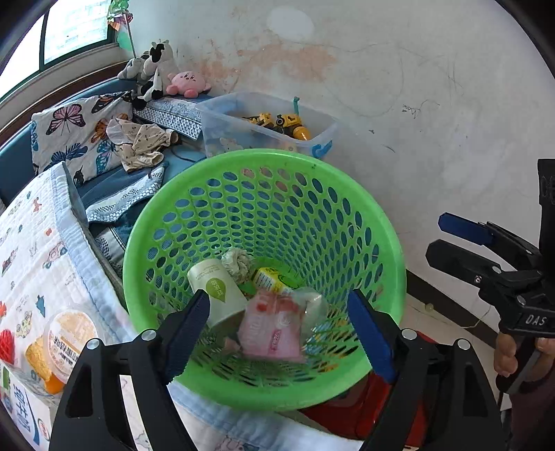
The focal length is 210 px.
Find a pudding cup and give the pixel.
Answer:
(68, 342)

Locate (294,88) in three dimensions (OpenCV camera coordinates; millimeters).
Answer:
(68, -564, 672)

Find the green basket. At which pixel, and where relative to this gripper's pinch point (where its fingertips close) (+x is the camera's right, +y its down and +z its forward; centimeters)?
(264,173), offset (-1.6, -11.5, 13.8)

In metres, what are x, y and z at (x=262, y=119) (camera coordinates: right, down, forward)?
(-0.043, -0.352, 0.577)

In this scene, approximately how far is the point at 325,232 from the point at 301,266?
4.14 inches

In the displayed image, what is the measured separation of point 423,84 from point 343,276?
671 mm

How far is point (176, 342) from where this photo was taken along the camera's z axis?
0.071 m

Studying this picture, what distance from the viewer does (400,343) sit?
0.218ft

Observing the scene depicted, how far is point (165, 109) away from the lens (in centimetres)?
77.4

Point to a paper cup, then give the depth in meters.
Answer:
(215, 288), 0.243 meters

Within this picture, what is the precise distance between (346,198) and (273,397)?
0.223 meters

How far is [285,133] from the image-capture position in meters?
0.677

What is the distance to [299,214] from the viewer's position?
0.311 m

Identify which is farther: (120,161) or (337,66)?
(120,161)

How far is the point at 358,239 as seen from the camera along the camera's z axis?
250 mm

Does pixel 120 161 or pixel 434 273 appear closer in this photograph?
pixel 120 161

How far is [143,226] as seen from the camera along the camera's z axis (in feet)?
0.584

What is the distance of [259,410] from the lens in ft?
0.370

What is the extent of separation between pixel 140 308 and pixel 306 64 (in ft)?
2.758

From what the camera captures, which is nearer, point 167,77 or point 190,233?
point 190,233
